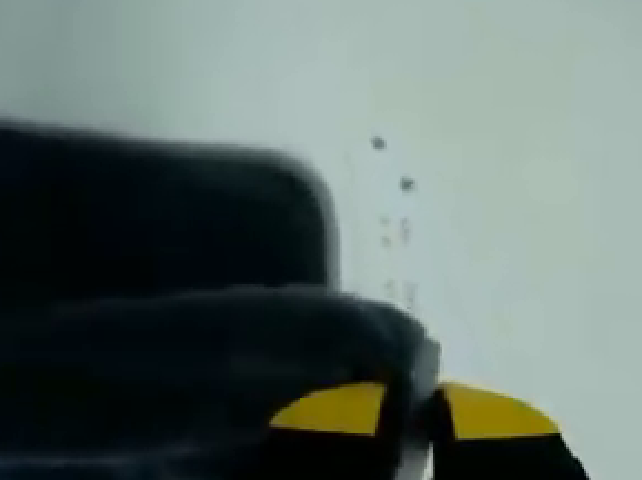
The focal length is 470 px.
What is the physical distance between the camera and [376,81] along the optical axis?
31.3 centimetres

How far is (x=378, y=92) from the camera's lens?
31.2cm

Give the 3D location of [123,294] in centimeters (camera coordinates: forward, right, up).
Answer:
(22.3, -10.0, -3.0)

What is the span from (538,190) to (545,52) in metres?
0.151

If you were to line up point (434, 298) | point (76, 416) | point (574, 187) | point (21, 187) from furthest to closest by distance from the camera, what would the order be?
point (574, 187), point (434, 298), point (21, 187), point (76, 416)

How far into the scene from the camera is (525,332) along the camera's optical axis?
0.309 meters

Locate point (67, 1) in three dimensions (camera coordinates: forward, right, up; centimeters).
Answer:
(25.0, -17.5, 14.6)

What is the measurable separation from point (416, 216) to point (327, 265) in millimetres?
72

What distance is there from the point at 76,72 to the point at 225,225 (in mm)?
134

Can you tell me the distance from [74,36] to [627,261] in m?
0.472

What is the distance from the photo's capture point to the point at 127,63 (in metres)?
0.259

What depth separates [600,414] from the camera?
0.316 meters

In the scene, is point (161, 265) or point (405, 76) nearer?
point (161, 265)

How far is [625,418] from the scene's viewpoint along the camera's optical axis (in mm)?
324

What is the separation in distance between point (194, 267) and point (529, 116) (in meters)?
0.290

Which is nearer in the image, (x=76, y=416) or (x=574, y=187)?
(x=76, y=416)

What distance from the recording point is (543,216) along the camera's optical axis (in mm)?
337

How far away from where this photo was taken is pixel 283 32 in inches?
11.69

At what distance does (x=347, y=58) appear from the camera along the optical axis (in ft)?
1.014

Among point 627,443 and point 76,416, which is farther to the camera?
point 627,443

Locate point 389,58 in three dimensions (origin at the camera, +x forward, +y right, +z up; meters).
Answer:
(0.321, 0.048, 0.130)

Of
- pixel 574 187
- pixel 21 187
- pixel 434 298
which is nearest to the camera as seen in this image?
pixel 21 187
